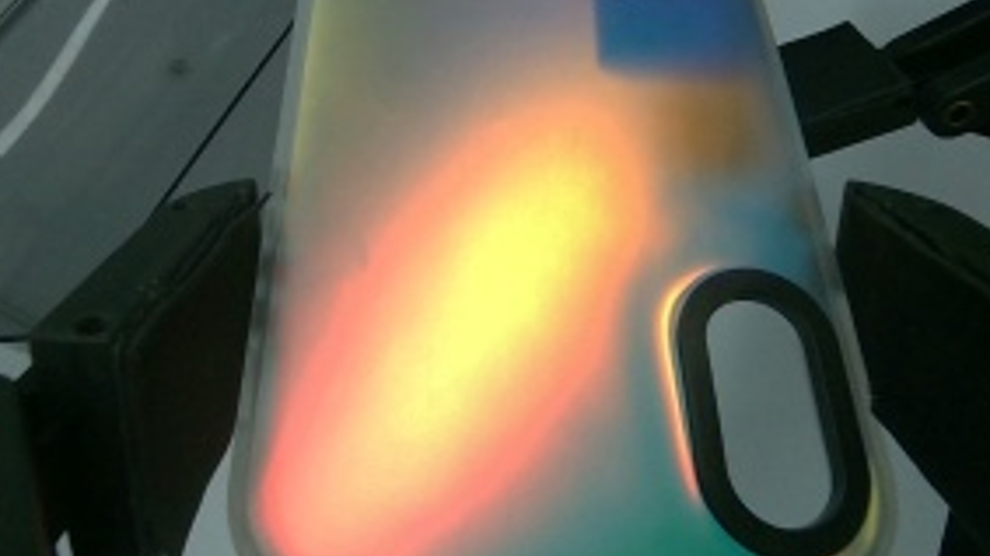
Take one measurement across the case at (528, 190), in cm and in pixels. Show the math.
Real size ≈ 6.3 cm
Edges: (278, 190), (809, 190)
Apparent size = 809 - 278 = 531 px
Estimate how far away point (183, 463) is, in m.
0.072
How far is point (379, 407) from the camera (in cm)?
7.8
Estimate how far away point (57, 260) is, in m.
0.279
